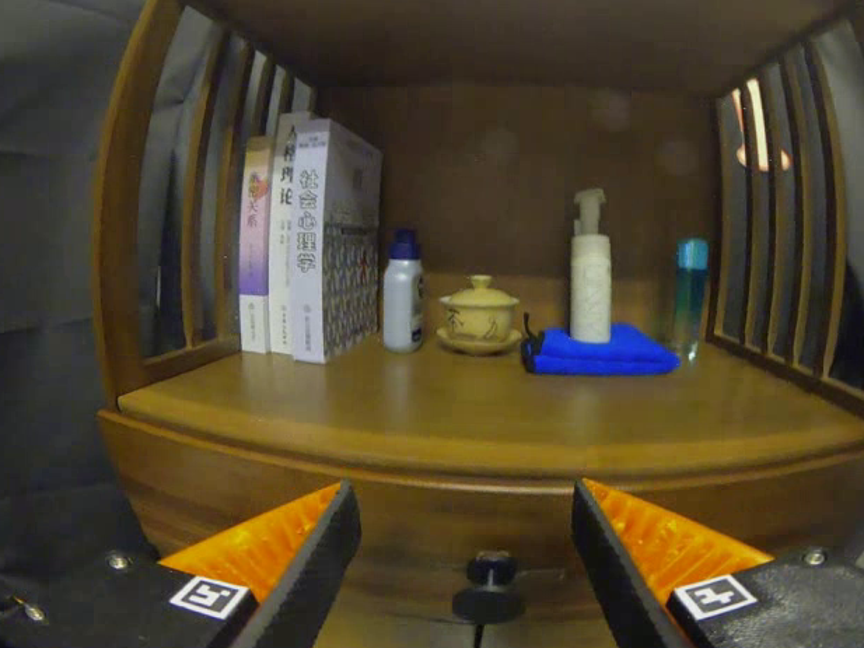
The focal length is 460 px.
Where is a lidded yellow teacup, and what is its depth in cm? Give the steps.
Pixel: (481, 314)
Edges: (443, 314), (520, 314)
Apparent size = 520 - 443 = 77 px
True size ~ 7.6 cm
Distance = focal length * true size / apparent size = 460 * 7.6 / 77 = 45.4 cm
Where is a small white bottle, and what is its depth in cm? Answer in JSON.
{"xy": [402, 290], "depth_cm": 44.3}
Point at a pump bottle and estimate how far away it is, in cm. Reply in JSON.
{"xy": [590, 269], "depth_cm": 46.3}
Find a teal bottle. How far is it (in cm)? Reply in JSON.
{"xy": [689, 296], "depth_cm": 44.6}
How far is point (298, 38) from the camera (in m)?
0.380
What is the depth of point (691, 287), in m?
0.443
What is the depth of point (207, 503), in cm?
23.1
